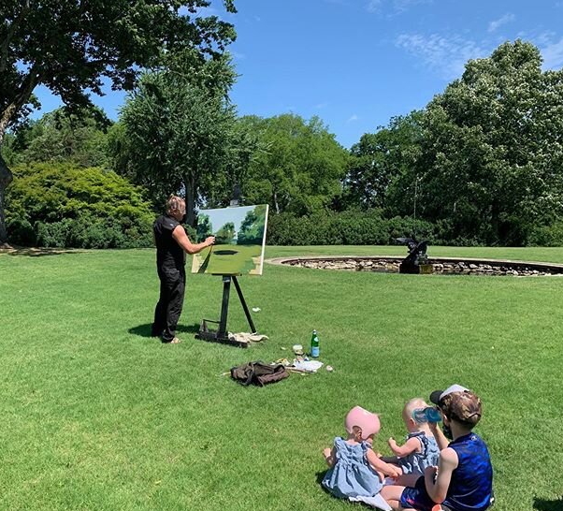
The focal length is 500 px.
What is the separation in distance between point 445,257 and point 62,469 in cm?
1890

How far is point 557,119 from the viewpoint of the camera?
108ft

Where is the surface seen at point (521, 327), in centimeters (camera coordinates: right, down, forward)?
(367, 110, 771)

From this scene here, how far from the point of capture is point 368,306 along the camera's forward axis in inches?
372

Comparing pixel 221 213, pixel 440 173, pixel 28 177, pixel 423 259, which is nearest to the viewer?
pixel 221 213

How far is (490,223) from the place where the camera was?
37.6 meters

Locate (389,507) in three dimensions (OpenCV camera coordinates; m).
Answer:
(0.65, 1.52, 3.03)

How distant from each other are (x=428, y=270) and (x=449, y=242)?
21.9m

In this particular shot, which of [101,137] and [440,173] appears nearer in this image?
[440,173]

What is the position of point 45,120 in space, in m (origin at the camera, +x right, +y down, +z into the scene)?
(-22.22, -12.72, 47.46)

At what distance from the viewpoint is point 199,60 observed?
2026 cm

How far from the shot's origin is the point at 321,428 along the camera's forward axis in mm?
4158

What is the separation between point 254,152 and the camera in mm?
36042

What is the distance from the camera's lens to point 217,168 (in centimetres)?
3448

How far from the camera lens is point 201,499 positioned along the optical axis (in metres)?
3.13

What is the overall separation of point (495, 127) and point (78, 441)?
36.8 meters

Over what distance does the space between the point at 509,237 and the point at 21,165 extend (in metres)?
32.7

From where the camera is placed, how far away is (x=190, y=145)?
33049 mm

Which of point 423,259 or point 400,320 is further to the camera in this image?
point 423,259

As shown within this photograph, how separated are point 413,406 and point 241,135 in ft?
112

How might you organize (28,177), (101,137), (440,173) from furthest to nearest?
(101,137)
(440,173)
(28,177)

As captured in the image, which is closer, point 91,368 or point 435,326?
point 91,368

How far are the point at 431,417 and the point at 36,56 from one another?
18.9 meters
